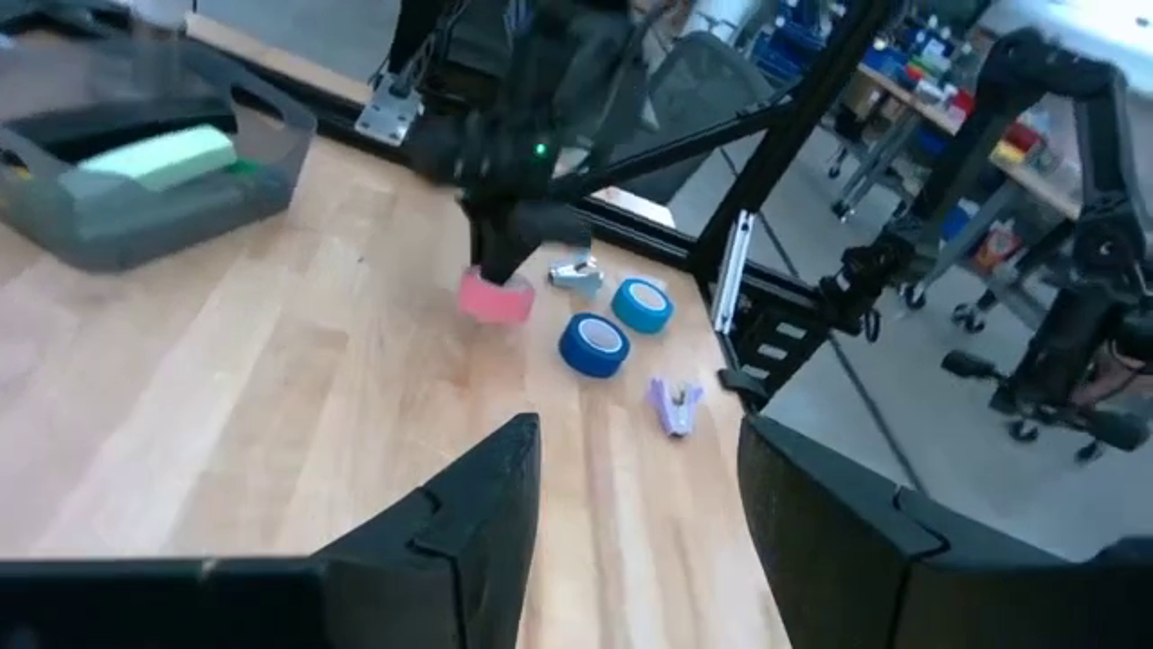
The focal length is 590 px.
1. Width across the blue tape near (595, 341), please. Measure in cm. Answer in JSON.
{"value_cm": 6}
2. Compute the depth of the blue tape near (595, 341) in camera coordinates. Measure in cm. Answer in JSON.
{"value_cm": 51}
